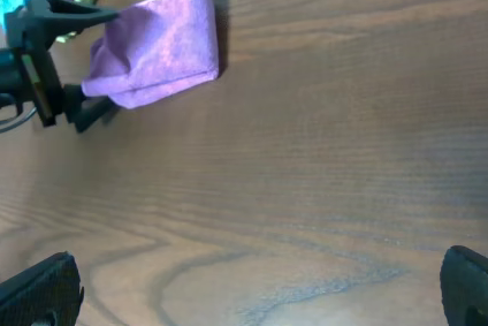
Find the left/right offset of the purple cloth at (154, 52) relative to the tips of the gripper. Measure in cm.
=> Left by 10.2 cm.
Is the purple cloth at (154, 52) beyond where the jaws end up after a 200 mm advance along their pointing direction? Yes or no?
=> Yes.
